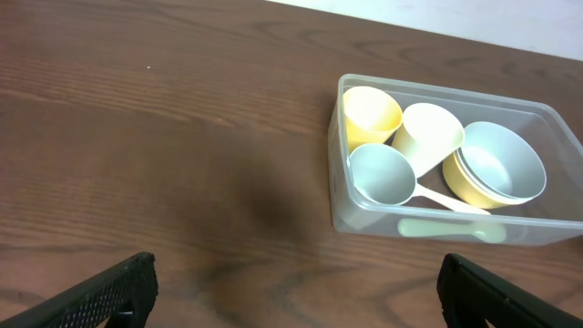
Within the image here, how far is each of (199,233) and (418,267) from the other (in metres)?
0.259

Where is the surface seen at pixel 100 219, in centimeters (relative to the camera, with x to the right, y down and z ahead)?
(-20.9, 5.9, 31.8)

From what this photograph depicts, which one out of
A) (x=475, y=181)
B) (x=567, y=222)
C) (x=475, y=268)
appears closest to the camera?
(x=475, y=268)

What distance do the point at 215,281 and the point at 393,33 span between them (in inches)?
22.89

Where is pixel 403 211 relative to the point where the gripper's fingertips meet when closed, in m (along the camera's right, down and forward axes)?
(0.102, 0.010, 0.178)

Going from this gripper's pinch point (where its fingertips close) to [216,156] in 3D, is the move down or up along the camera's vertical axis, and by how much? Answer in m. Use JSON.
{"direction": "up", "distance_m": 0.044}

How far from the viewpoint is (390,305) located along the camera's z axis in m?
0.321

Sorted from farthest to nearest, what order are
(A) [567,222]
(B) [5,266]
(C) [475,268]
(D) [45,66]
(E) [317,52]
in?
(E) [317,52] > (D) [45,66] > (A) [567,222] > (B) [5,266] > (C) [475,268]

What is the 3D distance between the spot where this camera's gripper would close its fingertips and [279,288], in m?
0.238

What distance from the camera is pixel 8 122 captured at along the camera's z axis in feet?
1.188

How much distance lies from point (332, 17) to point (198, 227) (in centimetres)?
50.2

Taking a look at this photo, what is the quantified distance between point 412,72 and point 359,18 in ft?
0.570

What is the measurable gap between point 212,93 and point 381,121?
24.8 cm

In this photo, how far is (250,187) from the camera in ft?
1.213

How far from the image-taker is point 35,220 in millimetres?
305

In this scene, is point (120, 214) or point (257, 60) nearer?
point (120, 214)

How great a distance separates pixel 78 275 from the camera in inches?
11.25

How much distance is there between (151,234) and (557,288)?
49.3cm

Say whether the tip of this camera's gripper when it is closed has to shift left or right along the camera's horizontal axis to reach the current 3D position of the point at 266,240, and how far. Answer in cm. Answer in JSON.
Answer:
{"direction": "left", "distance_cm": 3.0}

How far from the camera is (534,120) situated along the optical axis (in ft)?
1.343

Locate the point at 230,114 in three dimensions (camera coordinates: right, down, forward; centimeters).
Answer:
(-9.2, -7.2, 42.8)

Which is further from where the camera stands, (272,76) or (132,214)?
(272,76)

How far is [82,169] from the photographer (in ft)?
1.131

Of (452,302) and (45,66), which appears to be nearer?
(452,302)

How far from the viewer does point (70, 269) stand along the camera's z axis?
0.943 ft

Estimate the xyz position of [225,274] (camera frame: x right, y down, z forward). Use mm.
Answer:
(-72, 116, 310)

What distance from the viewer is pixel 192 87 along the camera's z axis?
444mm
